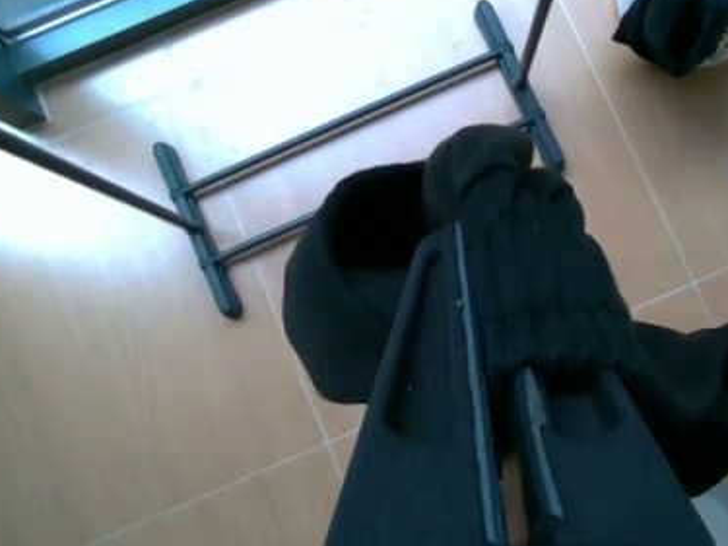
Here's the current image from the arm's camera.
- is the surface at (270, 500) further away than 0.6 m from cam
1) No 2) Yes
- 2
- Could you estimate how far the surface at (554, 78) is from the camera?
1) 1.3 m 2) 4.4 m 3) 2.9 m 4) 2.0 m
- 1
- What's the spatial distance between the surface at (695, 28) and the surface at (278, 424)?
1) 2.0 m 2) 0.3 m 3) 1.1 m 4) 0.6 m
- 3
- What's the z-distance of the surface at (278, 424) from the camera?
1) 2.4 m 2) 1.3 m
- 2
- Let me know the depth of the surface at (272, 140).
1) 2.1 m 2) 0.9 m 3) 1.4 m
- 3
